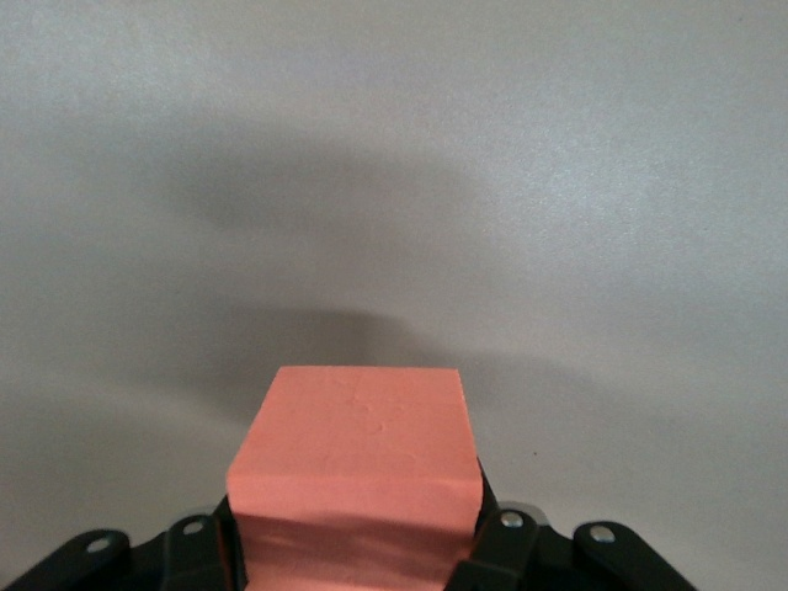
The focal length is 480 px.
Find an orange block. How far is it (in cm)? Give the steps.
Pixel: (353, 477)
Edge pixels: (228, 478), (480, 478)
Size in pixels = 480 - 228 = 252 px
Physical size: about 6.1 cm
Depth = focal length * physical size / size in pixels = 480 * 6.1 / 252 = 11.6 cm
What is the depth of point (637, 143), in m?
0.21
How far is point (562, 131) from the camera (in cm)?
20.9
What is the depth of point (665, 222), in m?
0.21
